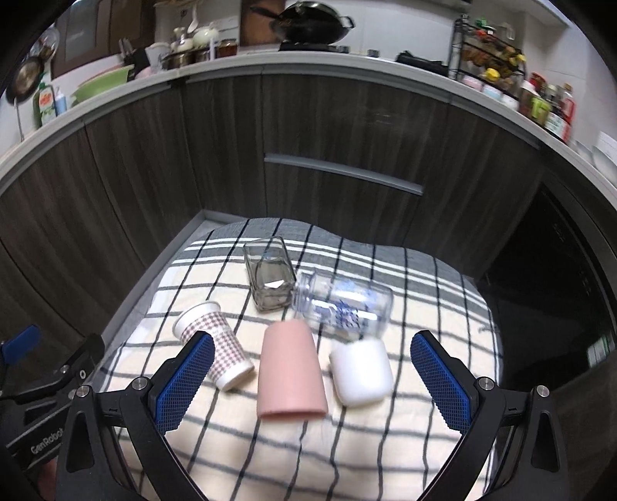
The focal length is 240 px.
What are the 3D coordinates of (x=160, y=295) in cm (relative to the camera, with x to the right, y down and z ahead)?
(-24.7, 5.0, 32.9)

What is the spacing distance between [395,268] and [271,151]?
25.48 inches

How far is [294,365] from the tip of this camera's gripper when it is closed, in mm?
111

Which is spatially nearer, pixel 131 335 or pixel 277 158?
pixel 131 335

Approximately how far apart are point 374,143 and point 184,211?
87.4 centimetres

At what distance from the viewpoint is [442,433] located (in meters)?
0.213

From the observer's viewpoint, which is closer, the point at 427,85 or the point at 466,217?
the point at 427,85

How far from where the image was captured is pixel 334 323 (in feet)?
0.910

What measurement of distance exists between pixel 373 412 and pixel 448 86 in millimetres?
765

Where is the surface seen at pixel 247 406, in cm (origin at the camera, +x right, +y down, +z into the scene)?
(-7.7, 16.8, 23.9)

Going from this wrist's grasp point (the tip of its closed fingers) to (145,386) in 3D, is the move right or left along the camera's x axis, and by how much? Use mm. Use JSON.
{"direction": "left", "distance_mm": 61}

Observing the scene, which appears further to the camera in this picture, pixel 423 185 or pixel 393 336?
pixel 423 185

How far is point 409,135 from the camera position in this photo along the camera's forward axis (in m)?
0.608

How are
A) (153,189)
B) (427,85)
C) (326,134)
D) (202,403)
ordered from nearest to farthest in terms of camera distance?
(202,403) < (427,85) < (326,134) < (153,189)

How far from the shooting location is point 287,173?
839mm

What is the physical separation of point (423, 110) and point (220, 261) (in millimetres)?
675

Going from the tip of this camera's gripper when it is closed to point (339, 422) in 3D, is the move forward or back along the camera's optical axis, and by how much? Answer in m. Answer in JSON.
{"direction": "forward", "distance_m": 0.104}

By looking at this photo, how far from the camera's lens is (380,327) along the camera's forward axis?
26.5 centimetres

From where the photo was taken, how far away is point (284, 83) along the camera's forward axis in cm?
58.7

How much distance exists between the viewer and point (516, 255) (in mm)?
608

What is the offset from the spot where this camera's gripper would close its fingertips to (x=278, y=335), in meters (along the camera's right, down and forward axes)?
(-0.037, 0.040, 0.119)

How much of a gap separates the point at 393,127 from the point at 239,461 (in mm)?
831

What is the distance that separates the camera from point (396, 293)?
36.2 cm

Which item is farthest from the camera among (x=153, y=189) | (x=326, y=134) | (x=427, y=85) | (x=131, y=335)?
(x=153, y=189)

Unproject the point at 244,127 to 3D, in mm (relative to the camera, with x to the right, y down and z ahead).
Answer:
(-248, -503, 741)

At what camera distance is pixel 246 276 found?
1.211 feet

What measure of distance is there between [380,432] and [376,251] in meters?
0.301
